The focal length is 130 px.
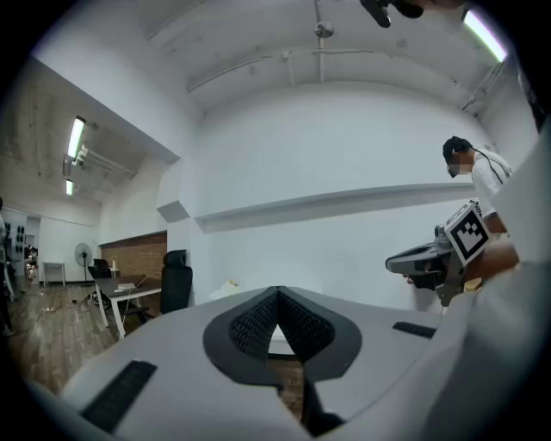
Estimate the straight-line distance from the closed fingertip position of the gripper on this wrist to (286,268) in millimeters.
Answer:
1007

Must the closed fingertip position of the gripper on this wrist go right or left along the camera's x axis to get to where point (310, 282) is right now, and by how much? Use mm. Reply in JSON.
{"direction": "right", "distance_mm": 270}

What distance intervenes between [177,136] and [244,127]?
760 millimetres

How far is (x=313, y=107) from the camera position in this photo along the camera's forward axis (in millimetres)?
1092

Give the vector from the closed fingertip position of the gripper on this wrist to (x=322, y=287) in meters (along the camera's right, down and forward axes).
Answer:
(0.367, 0.491, 0.855)

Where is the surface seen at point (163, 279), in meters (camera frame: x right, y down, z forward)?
(-1.102, 0.571, 0.963)

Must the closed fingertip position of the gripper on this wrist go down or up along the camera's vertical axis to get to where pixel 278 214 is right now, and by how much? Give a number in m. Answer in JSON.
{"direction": "up", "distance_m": 0.114}

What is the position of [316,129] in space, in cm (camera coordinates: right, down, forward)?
(37.0, -84.9, 103.5)

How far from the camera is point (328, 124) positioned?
3.346 ft

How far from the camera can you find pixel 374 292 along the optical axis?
860mm

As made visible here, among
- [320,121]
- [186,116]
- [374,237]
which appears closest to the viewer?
[374,237]

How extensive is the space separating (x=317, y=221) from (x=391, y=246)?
697mm

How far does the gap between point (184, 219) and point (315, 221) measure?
125.6 cm

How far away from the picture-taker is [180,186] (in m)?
1.046

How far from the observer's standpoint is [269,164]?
106.7 cm

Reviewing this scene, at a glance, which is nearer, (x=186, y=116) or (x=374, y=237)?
(x=374, y=237)

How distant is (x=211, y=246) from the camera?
4.059 feet

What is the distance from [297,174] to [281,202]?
261mm

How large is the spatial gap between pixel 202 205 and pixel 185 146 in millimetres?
761

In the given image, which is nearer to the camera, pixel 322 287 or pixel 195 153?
pixel 322 287

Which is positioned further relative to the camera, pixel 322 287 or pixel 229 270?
pixel 229 270

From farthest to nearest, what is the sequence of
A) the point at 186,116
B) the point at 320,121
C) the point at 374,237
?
the point at 186,116
the point at 320,121
the point at 374,237

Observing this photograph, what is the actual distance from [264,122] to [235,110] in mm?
570

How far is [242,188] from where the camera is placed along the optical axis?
1.083 m

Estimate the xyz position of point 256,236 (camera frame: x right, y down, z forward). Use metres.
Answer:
(-0.184, 0.140, 1.155)

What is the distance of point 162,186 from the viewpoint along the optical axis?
44.20 inches

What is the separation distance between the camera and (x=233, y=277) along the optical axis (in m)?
1.132
